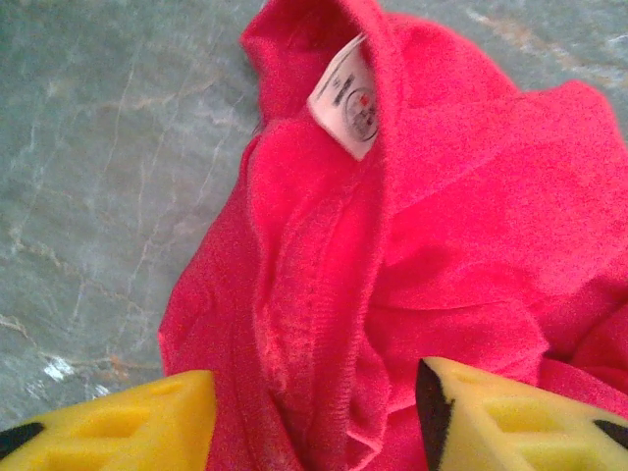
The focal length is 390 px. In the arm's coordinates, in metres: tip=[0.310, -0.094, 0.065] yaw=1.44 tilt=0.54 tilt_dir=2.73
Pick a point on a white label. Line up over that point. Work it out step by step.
White label: pixel (348, 98)
Where the gripper would land: (314, 379)
Error right in the image ≈ 0.015 m
Error up in the image ≈ 0.077 m
Image right, in the arm's axes = (cos(yaw), sin(yaw)) = (cos(1.44), sin(1.44)) = (0.130, 0.991)
Image up, in the arm's axes = (-sin(yaw), cos(yaw)) = (-0.991, 0.130)
Move = error right · image right + error up · image up = 0.015 · (0.130, 0.991) + 0.077 · (-0.991, 0.130) = (-0.074, 0.025) m
Goal = tip + move = (0.310, -0.094) + (-0.074, 0.025) = (0.236, -0.069) m
Length of the move = √((-0.074)² + 0.025²) = 0.078 m
Lined up before the move (within 0.02 m)? 0.078 ≥ 0.02, so no
